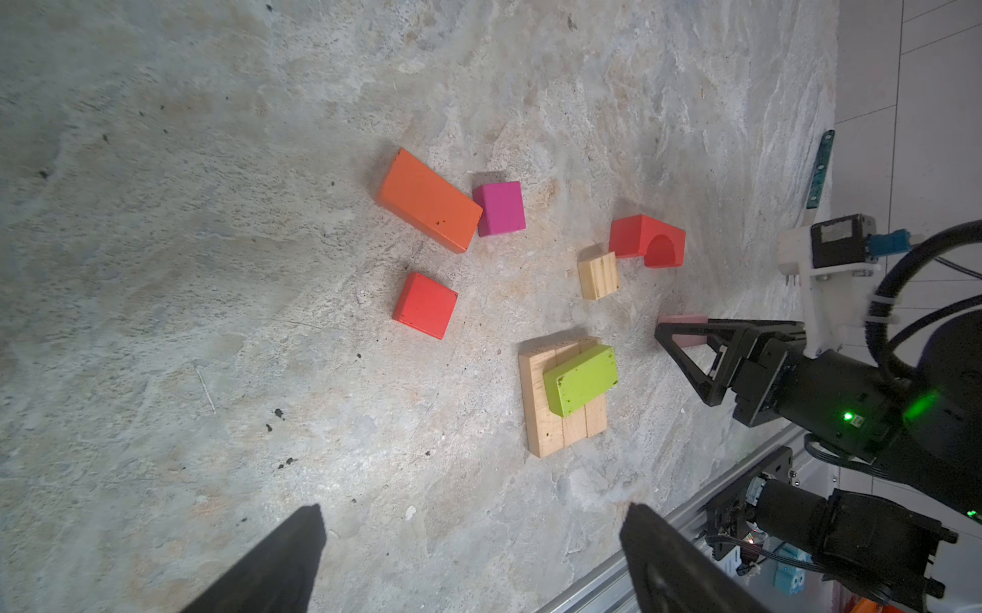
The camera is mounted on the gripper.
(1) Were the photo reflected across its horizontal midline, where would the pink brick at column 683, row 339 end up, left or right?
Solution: right
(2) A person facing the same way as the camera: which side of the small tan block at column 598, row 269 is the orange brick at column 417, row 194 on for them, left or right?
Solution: left
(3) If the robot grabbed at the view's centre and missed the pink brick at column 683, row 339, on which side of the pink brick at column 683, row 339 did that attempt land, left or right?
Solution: left
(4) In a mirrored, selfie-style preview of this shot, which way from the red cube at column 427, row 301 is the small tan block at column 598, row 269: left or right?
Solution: left
